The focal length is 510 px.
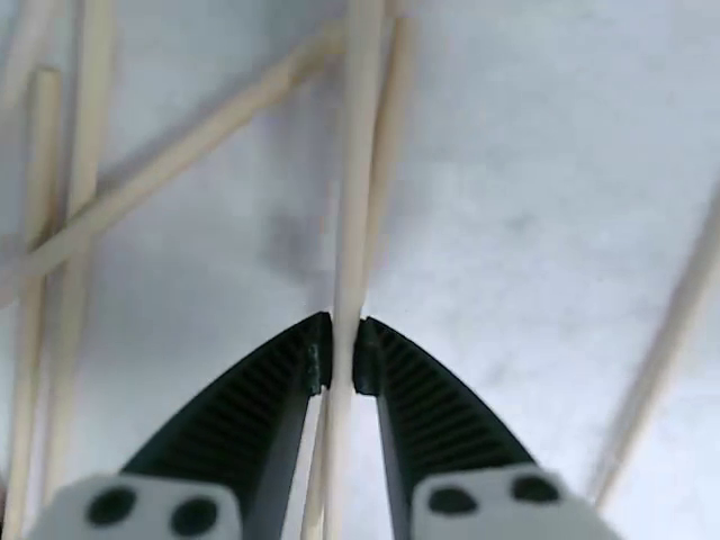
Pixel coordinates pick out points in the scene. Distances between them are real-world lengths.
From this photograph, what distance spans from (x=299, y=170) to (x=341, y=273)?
30 millimetres

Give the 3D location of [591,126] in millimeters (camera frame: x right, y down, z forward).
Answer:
(56, -33, 122)

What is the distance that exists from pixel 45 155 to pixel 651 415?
189mm

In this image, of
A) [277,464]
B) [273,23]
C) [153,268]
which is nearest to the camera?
[277,464]

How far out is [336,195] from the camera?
0.133 m

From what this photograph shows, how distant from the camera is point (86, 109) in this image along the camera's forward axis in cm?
12.3

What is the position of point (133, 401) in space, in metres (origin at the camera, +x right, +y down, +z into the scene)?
(-0.072, 0.045, 0.166)

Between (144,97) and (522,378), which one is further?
(522,378)

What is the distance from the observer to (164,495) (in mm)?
75

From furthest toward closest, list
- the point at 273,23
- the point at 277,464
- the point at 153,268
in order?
the point at 153,268 → the point at 273,23 → the point at 277,464

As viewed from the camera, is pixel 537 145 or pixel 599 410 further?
pixel 599 410

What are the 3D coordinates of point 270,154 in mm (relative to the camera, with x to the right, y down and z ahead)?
(-21, -27, 128)

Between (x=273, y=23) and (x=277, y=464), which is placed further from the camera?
(x=273, y=23)

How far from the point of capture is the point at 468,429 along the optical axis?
0.094m

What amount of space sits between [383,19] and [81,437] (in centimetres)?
16.2

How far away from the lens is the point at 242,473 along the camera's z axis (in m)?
0.084

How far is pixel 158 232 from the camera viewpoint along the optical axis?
138 mm

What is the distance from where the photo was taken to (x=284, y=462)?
0.100m

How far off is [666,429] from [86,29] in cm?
19.7

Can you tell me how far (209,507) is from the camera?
74 mm

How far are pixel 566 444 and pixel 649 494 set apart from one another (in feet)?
0.130

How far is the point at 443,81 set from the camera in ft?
0.393

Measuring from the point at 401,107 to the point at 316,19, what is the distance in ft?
0.089
